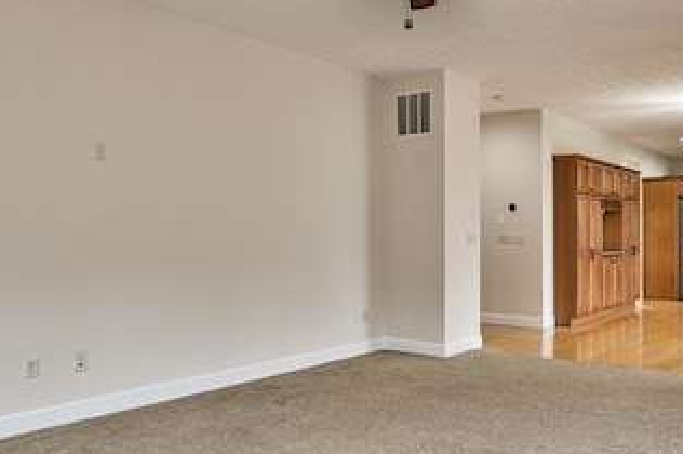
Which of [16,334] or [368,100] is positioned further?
[368,100]

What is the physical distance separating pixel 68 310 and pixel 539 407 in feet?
10.1

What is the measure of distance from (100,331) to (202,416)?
2.84 ft

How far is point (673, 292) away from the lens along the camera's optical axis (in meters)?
10.5

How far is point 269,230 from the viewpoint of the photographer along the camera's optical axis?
223 inches

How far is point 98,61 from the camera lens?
4.65 meters

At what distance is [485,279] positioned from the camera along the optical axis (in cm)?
847

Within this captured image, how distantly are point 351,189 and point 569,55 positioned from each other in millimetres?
2317

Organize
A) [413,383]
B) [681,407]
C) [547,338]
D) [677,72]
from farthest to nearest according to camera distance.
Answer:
[547,338] > [677,72] > [413,383] > [681,407]

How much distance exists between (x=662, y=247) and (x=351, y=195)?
268 inches

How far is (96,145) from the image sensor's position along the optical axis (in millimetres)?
4608

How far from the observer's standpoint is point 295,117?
233 inches

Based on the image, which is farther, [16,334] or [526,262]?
[526,262]

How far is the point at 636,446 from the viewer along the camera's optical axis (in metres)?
3.44

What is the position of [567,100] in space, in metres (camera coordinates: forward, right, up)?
(7.42, 2.59, 1.44)

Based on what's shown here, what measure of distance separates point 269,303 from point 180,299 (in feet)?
2.75

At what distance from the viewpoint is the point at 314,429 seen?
404 cm

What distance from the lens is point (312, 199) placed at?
6.05 m

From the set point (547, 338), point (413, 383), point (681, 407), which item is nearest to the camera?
point (681, 407)

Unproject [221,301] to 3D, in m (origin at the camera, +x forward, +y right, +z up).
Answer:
(5.30, -0.89, -0.58)

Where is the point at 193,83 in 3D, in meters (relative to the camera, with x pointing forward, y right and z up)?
(5.16, -1.05, 1.05)

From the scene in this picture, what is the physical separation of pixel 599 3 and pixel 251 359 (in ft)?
12.2
